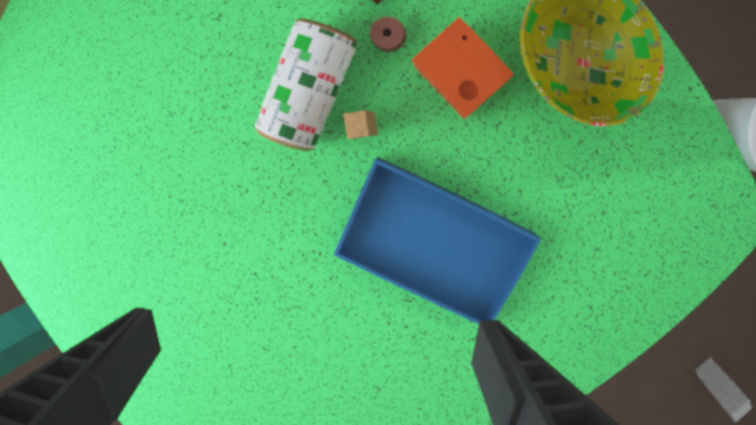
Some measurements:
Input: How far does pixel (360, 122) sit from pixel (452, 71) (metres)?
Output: 0.096 m
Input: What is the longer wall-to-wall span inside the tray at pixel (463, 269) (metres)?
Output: 0.178 m
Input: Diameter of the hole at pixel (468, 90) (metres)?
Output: 0.018 m
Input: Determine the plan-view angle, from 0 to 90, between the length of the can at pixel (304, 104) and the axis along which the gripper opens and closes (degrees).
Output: 68°
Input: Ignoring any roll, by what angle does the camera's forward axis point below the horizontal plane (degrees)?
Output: 76°
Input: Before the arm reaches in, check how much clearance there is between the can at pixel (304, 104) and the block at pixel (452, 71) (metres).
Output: 0.058 m
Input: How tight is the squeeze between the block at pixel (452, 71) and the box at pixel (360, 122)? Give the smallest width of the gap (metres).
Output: 0.063 m
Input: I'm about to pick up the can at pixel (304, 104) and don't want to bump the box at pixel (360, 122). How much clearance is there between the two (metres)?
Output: 0.020 m
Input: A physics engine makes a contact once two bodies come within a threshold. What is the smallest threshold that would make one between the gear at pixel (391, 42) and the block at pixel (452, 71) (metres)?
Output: 0.025 m
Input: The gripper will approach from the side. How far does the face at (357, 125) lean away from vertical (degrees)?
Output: 90°
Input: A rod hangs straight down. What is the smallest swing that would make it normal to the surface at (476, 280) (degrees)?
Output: 0°
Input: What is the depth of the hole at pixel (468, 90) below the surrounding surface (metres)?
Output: 0.006 m
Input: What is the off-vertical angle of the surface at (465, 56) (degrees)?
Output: 90°
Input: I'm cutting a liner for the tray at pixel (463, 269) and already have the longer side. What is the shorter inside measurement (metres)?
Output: 0.103 m
